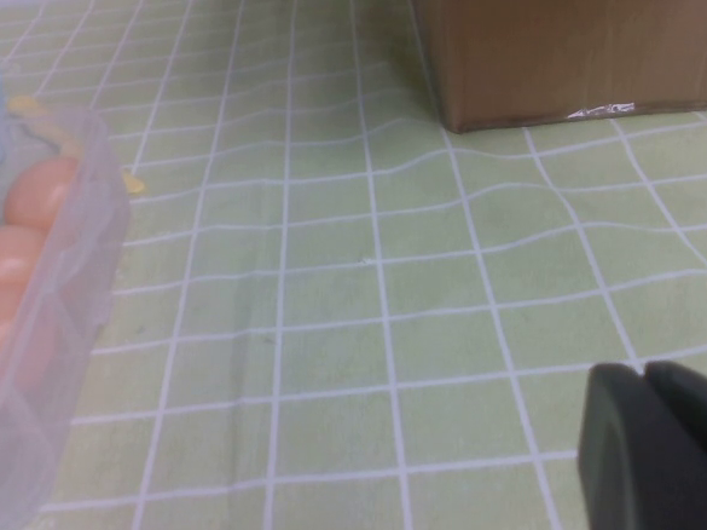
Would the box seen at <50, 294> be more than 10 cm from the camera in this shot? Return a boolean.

True

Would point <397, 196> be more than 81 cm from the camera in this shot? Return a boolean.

False

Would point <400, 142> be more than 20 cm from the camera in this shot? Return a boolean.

True

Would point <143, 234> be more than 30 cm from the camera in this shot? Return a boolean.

True

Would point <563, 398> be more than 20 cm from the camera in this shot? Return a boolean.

True

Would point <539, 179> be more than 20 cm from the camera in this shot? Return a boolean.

True

